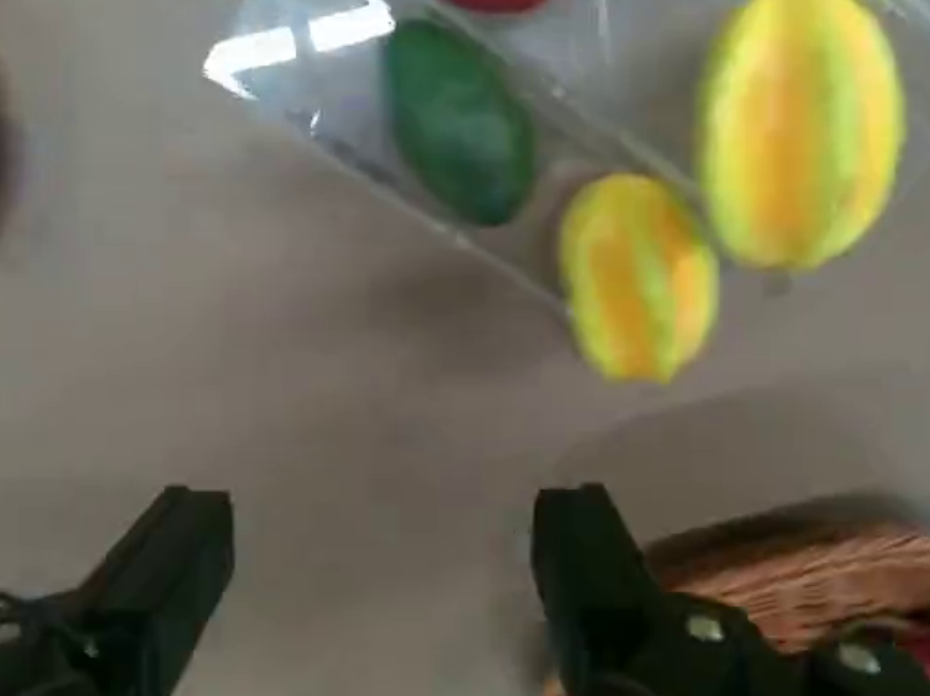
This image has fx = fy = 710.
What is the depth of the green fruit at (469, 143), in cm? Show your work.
True size ~ 9.4 cm
Opposite edges: (396, 30), (516, 214)
Size in the image = sqrt((516 - 396)**2 + (214 - 30)**2) = 220 px
Depth = focal length * true size / size in the image = 710 * 9.4 / 220 = 30.3 cm
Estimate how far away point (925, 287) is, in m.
0.423
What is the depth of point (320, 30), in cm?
35.6
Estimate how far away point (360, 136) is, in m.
0.372
